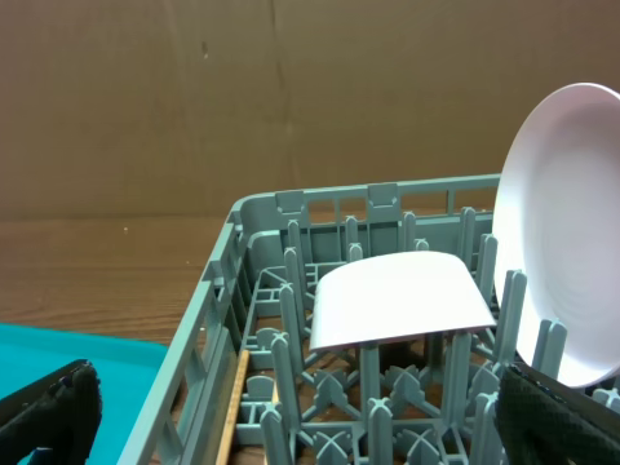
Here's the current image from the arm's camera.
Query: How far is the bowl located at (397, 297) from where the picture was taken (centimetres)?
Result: 24.2cm
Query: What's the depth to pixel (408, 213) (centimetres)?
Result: 37.9cm
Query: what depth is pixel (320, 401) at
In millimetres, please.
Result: 295mm
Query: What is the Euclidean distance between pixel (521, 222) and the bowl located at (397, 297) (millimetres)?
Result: 161mm
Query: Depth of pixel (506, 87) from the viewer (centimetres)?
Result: 52.9cm
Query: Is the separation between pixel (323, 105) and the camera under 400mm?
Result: no
